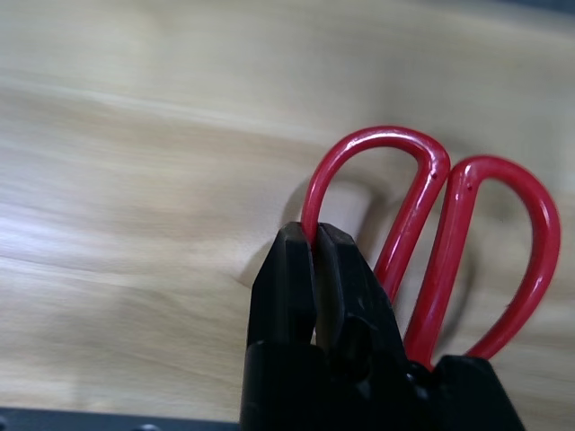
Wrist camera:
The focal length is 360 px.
<question>What distance separates the red-handled scissors seen at (450, 242) from the camera? Reply in plain English.</question>
<answer>10.8 centimetres, roughly.</answer>
<question>From the camera, how far is the spot at (122, 413)? Reply in plain English.</question>
<answer>I'd say 12.3 centimetres.</answer>
